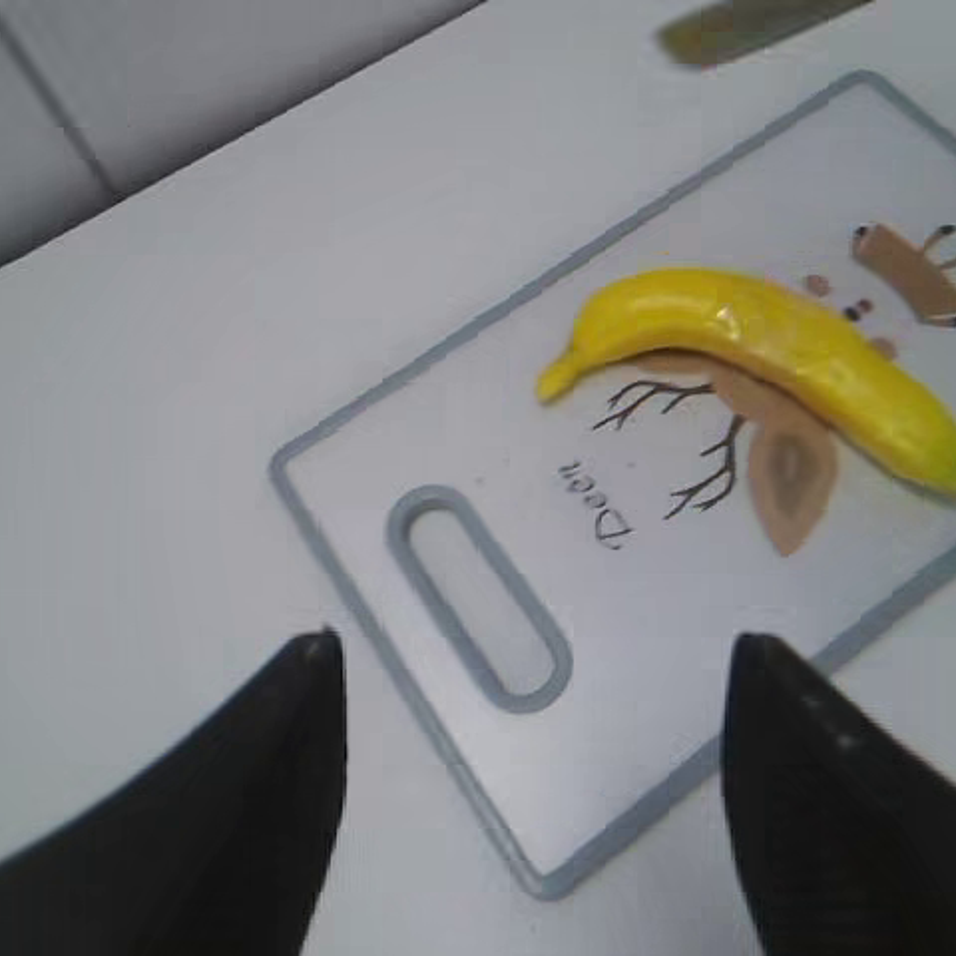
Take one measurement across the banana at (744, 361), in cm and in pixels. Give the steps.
Physical size: about 15.6 cm
Edge pixels: (577, 323), (944, 407)
Apparent size = sqrt((944 - 577)^2 + (407 - 323)^2) = 376 px
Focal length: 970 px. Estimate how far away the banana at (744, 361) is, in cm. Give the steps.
Depth = focal length * physical size / apparent size = 970 * 15.6 / 376 = 40.2 cm
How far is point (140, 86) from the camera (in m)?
0.517
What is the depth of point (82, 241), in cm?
53.1
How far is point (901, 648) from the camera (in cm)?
39.4
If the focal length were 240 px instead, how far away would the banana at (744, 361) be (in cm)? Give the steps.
Depth = focal length * physical size / apparent size = 240 * 15.6 / 376 = 10.0 cm
